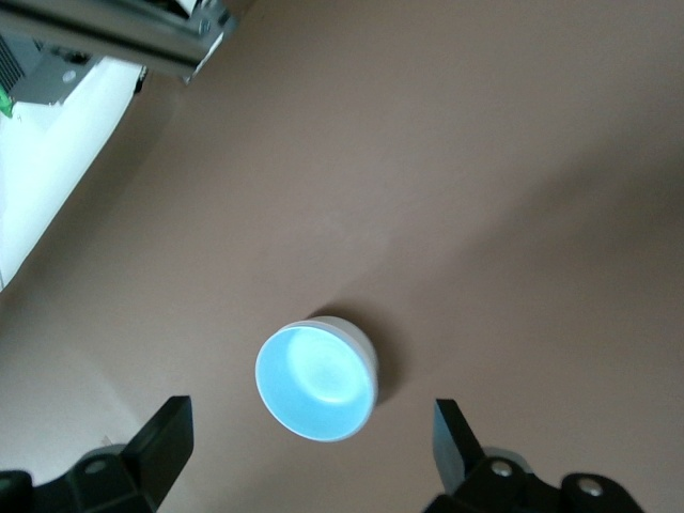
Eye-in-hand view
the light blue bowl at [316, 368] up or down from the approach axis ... down
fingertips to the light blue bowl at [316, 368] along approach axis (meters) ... 0.272
